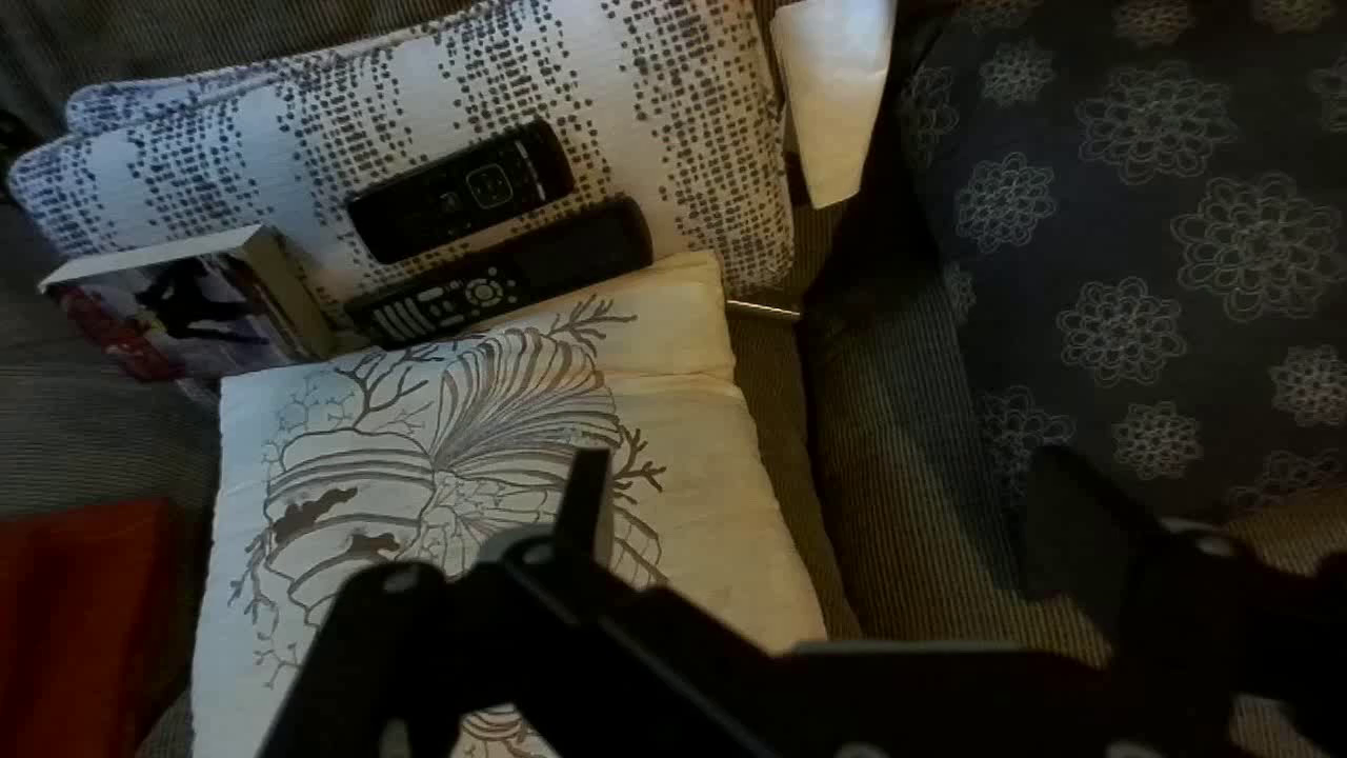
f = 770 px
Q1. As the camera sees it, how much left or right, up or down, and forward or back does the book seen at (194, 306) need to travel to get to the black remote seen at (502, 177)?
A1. right: 234 millimetres; up: 84 millimetres; back: 40 millimetres

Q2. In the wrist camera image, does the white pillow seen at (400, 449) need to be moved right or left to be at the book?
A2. left

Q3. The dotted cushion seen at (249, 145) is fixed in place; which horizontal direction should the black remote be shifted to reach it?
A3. left

